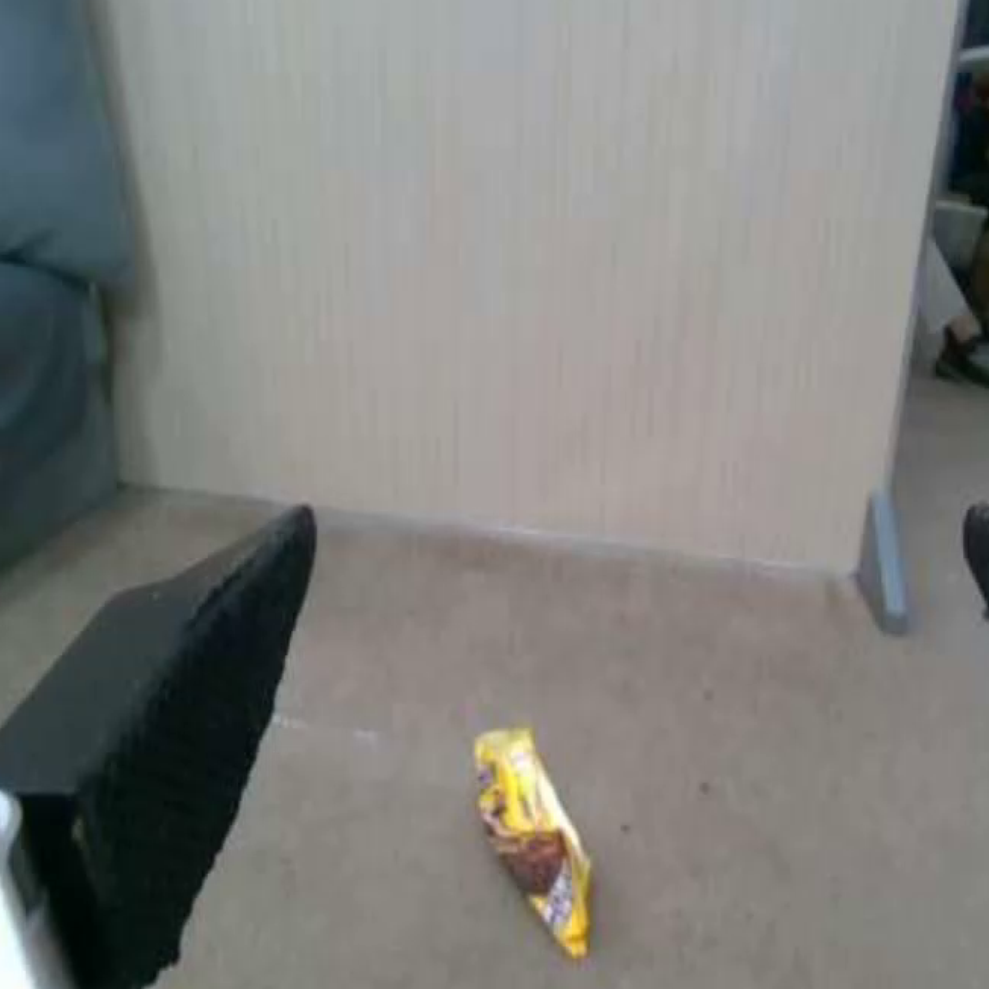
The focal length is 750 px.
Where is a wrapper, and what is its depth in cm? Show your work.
Position in the image: (536, 844)
Edges: (499, 861), (573, 826)
Span in the image = √((573 − 499)² + (861 − 826)²) = 82 px
True span ≈ 6.9 cm
Depth = focal length × true span ÷ span in the image = 750 × 6.9 ÷ 82 = 63.1 cm
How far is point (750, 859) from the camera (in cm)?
68.2
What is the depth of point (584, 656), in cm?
94.4
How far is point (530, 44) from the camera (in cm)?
97.9
